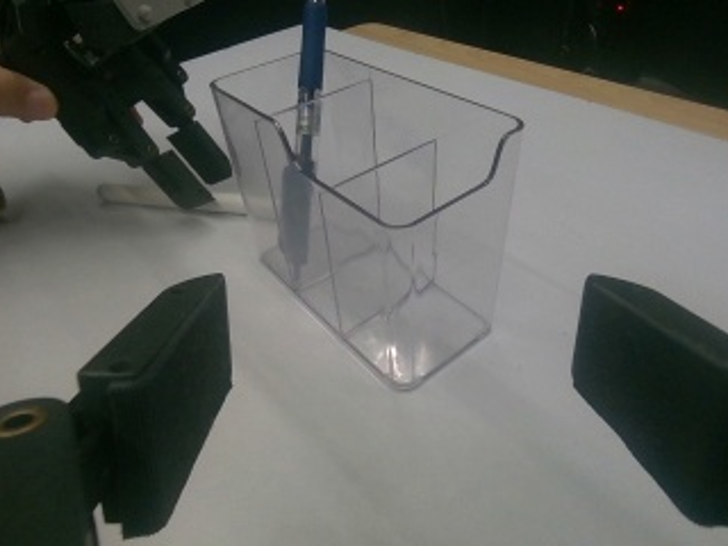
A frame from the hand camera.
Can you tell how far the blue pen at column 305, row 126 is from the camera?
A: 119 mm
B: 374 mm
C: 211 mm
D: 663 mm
C
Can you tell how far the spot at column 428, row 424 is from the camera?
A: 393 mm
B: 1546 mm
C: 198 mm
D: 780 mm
C
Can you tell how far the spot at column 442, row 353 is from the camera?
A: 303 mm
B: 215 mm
B
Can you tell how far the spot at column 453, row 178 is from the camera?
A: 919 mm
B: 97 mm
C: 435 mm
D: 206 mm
D
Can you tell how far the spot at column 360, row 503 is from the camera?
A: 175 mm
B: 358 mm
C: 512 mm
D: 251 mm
A
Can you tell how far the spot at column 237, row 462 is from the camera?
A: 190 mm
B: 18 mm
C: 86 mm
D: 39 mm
A
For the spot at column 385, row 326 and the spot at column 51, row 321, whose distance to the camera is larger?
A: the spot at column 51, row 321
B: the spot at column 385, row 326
A
